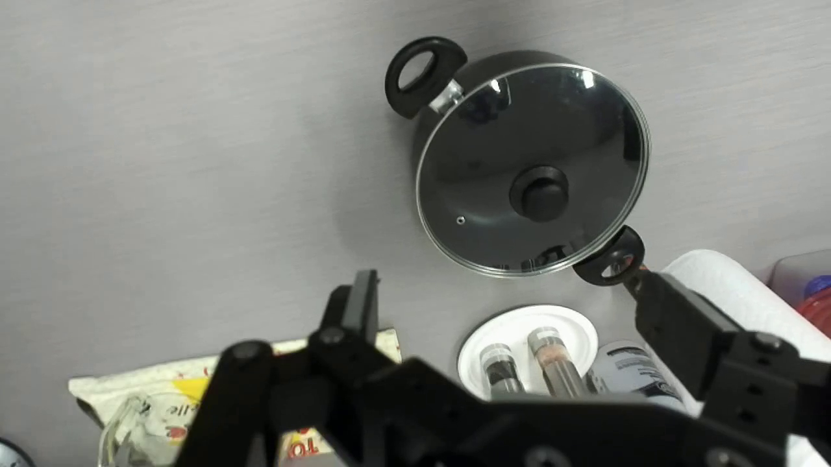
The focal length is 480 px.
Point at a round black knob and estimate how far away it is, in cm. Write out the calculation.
Pixel: (541, 183)
Edge pixels: (509, 194), (567, 194)
Size in pixels = 567 - 509 = 58 px
True size ≈ 5.6 cm
Depth = focal length * true size / size in pixels = 480 * 5.6 / 58 = 46.3 cm
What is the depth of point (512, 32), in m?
0.527
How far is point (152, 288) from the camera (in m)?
0.671
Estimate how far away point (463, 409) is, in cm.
8.6
